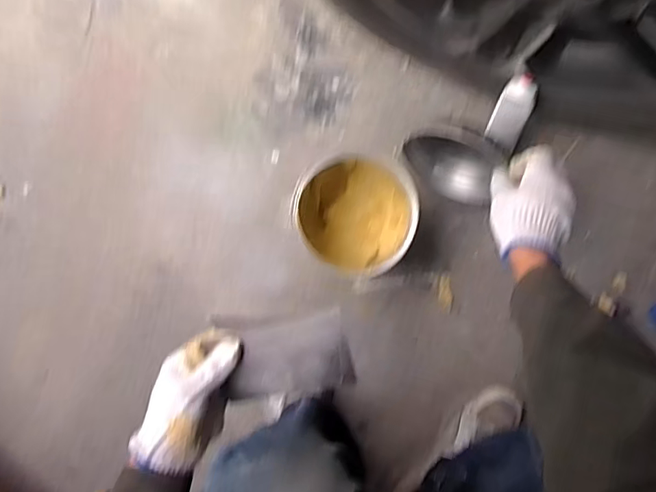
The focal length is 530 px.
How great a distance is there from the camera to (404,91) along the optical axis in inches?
30.97

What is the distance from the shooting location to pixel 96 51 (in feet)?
2.591

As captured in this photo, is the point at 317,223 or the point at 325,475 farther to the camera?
the point at 317,223

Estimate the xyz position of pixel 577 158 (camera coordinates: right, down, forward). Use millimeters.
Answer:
(367, -129, 780)

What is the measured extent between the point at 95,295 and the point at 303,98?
0.430 meters

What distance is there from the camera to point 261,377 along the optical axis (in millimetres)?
502

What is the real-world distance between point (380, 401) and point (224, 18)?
61.8cm

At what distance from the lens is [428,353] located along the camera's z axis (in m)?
0.793

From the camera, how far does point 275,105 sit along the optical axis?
796 mm

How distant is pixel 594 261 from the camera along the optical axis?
78.9 cm

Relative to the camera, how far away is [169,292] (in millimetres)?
795

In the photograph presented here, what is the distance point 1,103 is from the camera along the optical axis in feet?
2.565

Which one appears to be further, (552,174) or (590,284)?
(590,284)

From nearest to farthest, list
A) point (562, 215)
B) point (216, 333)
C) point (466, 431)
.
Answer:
1. point (216, 333)
2. point (562, 215)
3. point (466, 431)

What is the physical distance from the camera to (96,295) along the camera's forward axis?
797 millimetres

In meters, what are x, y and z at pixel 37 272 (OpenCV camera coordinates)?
(-0.436, 0.040, 0.797)

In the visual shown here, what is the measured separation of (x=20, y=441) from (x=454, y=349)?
65.9 cm

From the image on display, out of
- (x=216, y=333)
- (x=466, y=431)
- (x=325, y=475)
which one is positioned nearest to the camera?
(x=325, y=475)

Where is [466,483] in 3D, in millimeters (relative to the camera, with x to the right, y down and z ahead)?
(165, 282, 631)

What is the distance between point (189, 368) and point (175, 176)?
388 millimetres

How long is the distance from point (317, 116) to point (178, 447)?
506 millimetres

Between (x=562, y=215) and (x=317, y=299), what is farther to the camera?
(x=317, y=299)

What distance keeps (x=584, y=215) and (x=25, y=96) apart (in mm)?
846
